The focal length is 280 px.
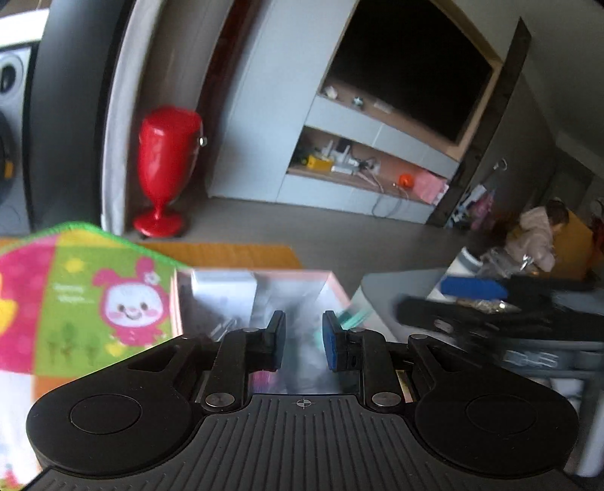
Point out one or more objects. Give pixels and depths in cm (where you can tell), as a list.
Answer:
- colourful play mat (76, 295): 25.0 cm
- orange mat (227, 253): 43.5 cm
- red goblet-shaped bin (166, 166): 96.7 cm
- dark screen (408, 76): 167.1 cm
- crouching person (536, 238)

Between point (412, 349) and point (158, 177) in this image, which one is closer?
point (412, 349)

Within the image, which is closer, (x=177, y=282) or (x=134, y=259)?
(x=177, y=282)

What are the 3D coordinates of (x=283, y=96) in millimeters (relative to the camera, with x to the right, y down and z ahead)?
(-106, -864, 1427)

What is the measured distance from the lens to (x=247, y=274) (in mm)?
301

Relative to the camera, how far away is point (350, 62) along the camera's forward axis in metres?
1.47

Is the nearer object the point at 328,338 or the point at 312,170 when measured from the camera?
the point at 328,338

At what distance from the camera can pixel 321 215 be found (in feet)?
6.58

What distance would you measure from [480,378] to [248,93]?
1606 mm

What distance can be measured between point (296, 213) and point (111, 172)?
1.24m

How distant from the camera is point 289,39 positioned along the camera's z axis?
3.995ft

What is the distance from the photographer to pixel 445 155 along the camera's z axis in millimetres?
2264

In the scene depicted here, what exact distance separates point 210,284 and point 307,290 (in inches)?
5.44

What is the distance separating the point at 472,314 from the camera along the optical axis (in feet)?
0.34

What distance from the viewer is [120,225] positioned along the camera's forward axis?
104.4cm

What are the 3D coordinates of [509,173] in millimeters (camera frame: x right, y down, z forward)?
(2800, -1020, 2965)

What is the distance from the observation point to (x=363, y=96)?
173.0 cm

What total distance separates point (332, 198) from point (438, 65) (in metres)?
1.41
